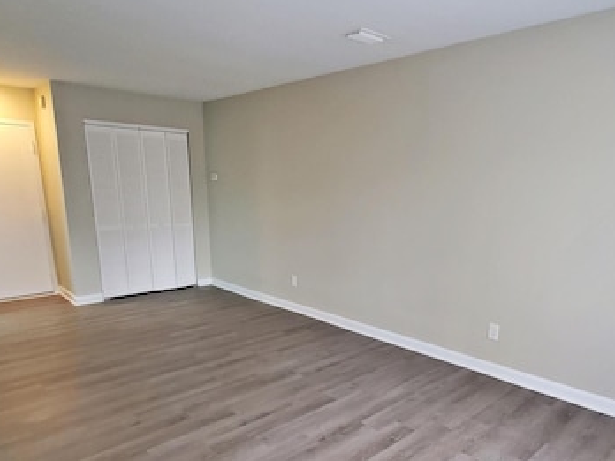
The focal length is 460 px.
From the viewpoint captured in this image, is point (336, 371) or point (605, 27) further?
point (336, 371)

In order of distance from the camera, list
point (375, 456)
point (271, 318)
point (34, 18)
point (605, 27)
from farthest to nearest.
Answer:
point (271, 318)
point (34, 18)
point (605, 27)
point (375, 456)

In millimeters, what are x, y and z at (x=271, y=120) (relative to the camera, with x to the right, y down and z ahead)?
(-359, -1140, 5329)

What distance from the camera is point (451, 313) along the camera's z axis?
11.8ft

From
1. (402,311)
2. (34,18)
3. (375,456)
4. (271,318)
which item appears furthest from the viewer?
(271,318)

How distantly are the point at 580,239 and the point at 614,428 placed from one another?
3.94 feet

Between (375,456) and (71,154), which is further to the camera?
(71,154)

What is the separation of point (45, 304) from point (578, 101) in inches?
226

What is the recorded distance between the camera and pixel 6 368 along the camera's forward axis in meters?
3.65

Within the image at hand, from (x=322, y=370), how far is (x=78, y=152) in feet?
12.5

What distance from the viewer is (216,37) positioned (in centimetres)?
352

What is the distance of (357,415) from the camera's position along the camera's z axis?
2.76 m

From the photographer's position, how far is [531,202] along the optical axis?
306cm

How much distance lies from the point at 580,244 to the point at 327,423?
6.50ft

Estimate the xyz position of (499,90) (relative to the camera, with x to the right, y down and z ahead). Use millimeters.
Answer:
(1346, -932, 3243)

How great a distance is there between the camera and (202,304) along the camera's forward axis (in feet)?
18.3

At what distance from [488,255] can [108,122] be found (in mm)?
4528

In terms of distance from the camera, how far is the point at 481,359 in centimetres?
338

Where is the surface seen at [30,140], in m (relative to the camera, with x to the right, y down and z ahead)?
(-3.20, -0.97, 5.90)

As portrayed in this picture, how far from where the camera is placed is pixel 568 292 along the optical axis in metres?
2.88

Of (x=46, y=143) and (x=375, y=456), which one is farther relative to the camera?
(x=46, y=143)

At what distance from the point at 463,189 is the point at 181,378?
258cm

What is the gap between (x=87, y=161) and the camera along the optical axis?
18.4ft
